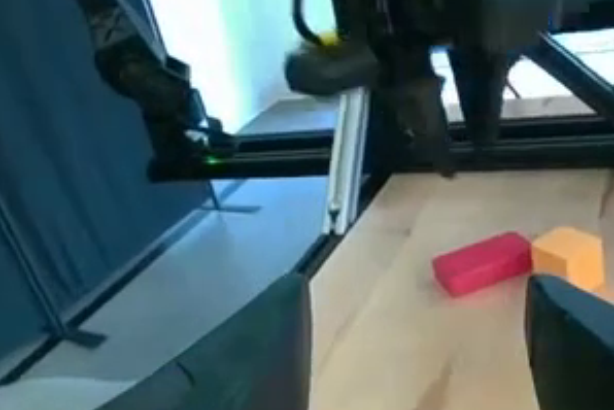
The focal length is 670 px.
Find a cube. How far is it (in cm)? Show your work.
Pixel: (569, 254)
Edge pixels: (532, 259), (604, 259)
Apparent size = 604 - 532 = 72 px
Physical size ≈ 4.0 cm
Distance = focal length × physical size / apparent size = 670 × 4.0 / 72 = 37.2 cm
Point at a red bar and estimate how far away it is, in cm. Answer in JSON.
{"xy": [481, 264], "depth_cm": 41.4}
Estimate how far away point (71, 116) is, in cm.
228.9
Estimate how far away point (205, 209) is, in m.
2.865
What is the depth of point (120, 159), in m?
2.475
